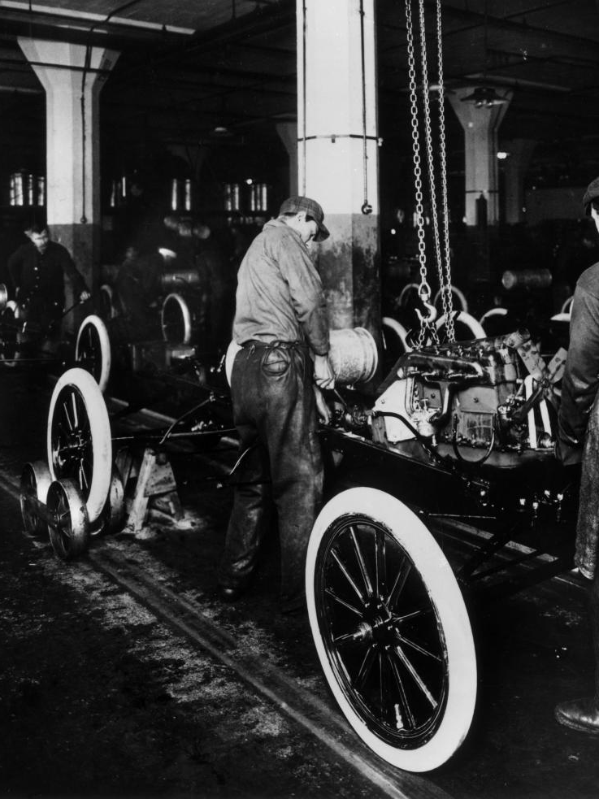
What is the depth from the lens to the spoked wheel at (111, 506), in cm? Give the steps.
Edge pixels: (119, 472), (93, 538)
Physical span across the view ≈ 40.4 cm
Apparent span = √((119 - 93)² + (538 - 472)²) = 71 px
Focal length ≈ 850 px
Depth = focal length × physical span / apparent span = 850 × 40.4 / 71 = 483.7 cm
